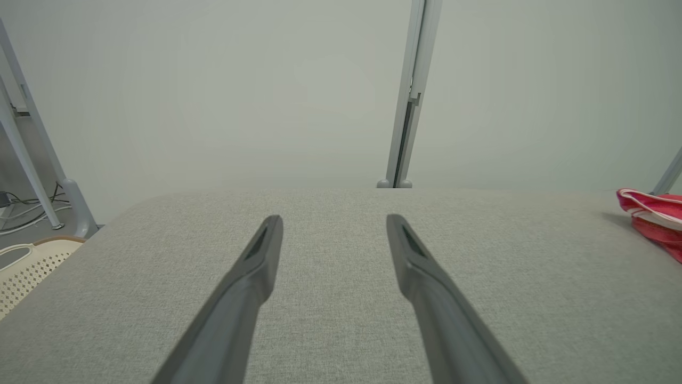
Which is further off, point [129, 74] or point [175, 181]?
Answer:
point [175, 181]
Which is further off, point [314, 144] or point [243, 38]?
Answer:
point [314, 144]
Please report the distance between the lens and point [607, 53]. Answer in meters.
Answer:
0.678
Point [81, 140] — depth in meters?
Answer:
0.702
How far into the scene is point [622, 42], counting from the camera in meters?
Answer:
0.663
